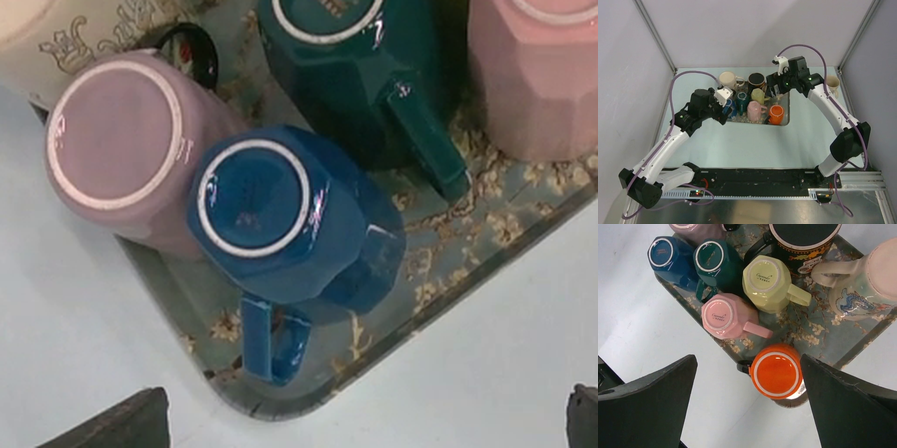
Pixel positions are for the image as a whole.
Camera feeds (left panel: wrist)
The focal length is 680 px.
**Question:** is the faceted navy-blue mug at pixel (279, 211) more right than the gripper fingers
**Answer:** no

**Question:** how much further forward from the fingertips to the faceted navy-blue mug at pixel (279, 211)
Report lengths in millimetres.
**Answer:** Projected onto the approach axis, the distance from the fingertips to the faceted navy-blue mug at pixel (279, 211) comes to 120 millimetres.

